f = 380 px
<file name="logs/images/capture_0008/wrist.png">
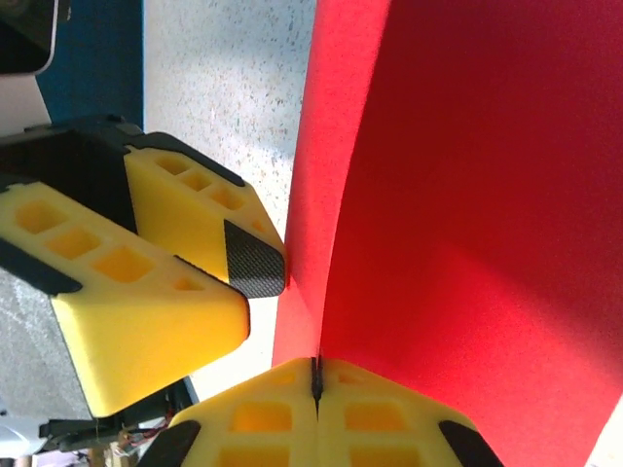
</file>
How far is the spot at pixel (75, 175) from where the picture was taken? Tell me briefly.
Depth: 5.0 inches.
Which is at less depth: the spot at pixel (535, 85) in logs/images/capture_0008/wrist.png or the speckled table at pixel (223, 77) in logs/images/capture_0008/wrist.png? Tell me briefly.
The spot at pixel (535, 85) in logs/images/capture_0008/wrist.png, I think.
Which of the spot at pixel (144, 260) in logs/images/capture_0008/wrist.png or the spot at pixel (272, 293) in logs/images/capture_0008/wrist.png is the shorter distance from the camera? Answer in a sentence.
The spot at pixel (144, 260) in logs/images/capture_0008/wrist.png is the nearer one.
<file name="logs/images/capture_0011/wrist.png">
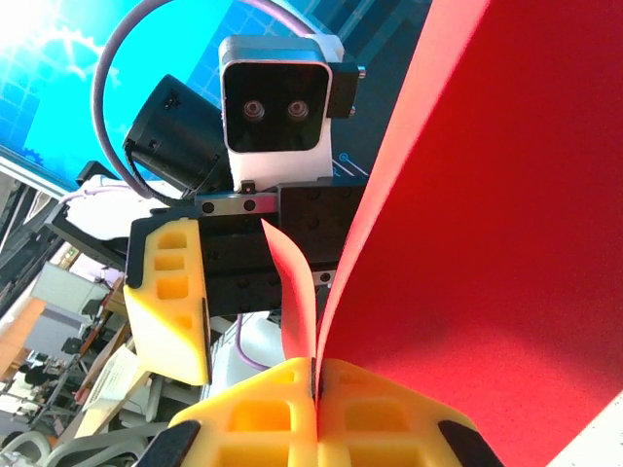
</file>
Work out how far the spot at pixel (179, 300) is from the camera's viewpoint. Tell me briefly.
5.1 inches from the camera.
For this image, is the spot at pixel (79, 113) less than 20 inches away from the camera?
no
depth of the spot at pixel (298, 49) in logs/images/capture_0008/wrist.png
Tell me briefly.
7.7 inches from the camera.
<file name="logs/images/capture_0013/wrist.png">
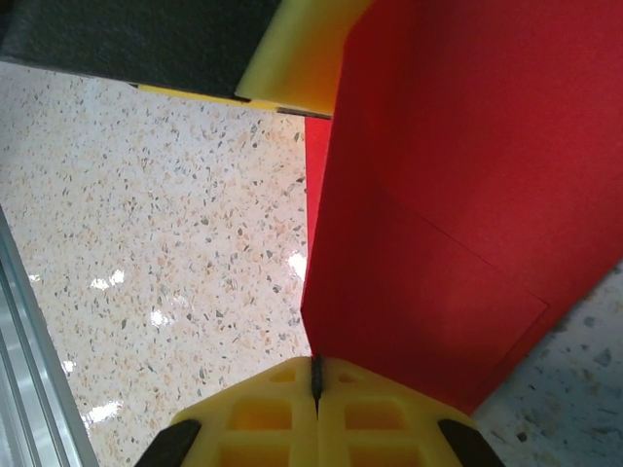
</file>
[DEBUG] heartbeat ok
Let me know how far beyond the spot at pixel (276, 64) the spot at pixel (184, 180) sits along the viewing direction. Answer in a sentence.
It's 3.9 inches farther away.
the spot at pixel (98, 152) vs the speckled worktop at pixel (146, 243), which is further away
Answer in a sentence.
That's the spot at pixel (98, 152).
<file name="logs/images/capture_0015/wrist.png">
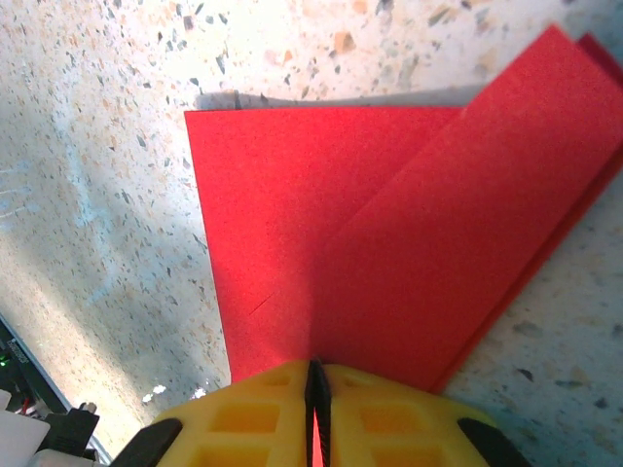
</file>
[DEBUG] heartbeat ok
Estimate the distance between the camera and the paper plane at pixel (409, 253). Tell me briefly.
Depth: 2.5 inches.
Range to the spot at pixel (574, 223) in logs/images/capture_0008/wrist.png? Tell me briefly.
Maybe 3.6 inches.
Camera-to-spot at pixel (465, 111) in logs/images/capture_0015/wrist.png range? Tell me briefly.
2.0 inches.
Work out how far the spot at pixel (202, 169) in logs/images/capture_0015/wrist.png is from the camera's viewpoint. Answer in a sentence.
I'd estimate 3.7 inches.
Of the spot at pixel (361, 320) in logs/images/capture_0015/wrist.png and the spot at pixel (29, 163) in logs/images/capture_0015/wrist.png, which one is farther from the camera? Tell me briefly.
The spot at pixel (29, 163) in logs/images/capture_0015/wrist.png, by depth.
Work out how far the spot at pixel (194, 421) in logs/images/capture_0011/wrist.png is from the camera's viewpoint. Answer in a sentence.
It's 2.4 inches away.
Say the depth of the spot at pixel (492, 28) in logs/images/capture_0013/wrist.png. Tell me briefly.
Approximately 3.8 inches.
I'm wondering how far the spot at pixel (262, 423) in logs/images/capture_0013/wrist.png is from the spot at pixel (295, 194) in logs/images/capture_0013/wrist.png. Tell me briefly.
Straight line: 3.0 inches.
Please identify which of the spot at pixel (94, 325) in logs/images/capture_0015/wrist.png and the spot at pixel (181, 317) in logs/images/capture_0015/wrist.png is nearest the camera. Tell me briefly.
The spot at pixel (181, 317) in logs/images/capture_0015/wrist.png.
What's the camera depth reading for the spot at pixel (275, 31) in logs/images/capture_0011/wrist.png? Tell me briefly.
About 23.5 inches.
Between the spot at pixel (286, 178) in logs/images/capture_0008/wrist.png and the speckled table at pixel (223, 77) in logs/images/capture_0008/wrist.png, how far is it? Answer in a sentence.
That's roughly 4.9 inches.
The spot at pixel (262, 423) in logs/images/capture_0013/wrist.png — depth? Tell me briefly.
Estimated at 2.8 inches.
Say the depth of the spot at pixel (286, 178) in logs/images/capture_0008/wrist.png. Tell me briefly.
8.5 inches, roughly.
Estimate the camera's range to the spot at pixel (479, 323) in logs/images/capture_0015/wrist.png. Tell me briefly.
Around 2.4 inches.
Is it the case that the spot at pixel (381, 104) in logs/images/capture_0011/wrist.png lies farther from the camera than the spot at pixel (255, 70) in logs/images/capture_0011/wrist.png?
yes
